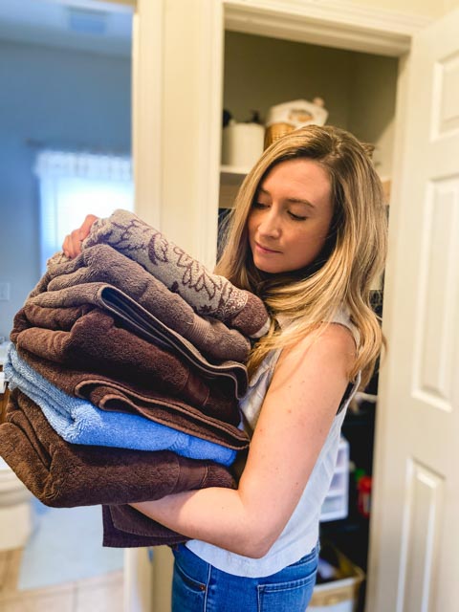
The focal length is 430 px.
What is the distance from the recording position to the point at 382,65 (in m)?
1.21

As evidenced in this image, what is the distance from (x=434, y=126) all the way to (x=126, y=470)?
984mm

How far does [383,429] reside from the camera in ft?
4.02

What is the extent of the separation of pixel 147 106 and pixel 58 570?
3.42 feet

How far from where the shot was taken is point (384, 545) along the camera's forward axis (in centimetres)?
121

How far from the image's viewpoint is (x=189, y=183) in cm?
101

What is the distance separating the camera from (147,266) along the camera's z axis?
45 cm

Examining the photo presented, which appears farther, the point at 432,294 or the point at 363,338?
the point at 432,294

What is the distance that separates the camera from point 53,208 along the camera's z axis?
735 millimetres

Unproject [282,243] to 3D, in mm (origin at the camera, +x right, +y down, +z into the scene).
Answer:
(65, -77, 533)

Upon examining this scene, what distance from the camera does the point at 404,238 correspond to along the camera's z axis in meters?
1.05

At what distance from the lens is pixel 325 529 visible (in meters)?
1.54

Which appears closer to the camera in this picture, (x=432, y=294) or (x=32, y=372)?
(x=32, y=372)

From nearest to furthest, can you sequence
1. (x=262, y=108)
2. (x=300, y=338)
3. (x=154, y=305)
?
(x=154, y=305)
(x=300, y=338)
(x=262, y=108)

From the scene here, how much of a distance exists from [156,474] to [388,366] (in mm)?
870

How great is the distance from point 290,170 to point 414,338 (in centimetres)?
69

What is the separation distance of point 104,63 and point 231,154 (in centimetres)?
37

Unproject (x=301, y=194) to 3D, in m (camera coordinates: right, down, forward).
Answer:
(0.08, -0.13, 0.51)

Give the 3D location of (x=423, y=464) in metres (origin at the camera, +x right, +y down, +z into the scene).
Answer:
(0.48, 0.40, 1.09)

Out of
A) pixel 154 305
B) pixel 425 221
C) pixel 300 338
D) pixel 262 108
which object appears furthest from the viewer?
pixel 262 108

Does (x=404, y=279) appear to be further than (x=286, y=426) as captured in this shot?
Yes

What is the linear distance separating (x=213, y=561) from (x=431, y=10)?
1.33 meters

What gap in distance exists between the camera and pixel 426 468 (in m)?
1.08
